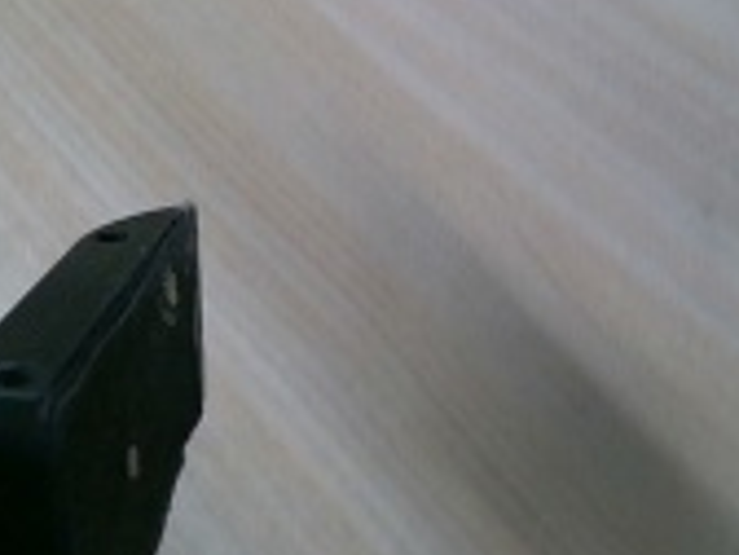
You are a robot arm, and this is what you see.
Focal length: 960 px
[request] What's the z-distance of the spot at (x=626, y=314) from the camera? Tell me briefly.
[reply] It's 5.6 inches away.
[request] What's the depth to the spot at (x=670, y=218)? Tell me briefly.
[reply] The camera is 5.7 inches from the spot at (x=670, y=218).
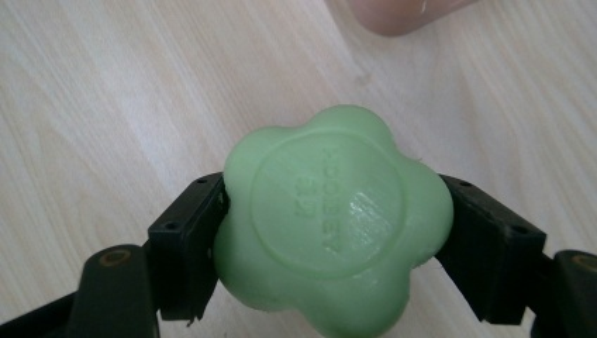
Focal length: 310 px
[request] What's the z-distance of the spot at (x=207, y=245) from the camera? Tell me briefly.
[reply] It's 3.0 inches away.
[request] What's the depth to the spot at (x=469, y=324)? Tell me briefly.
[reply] The camera is 5.8 inches from the spot at (x=469, y=324).
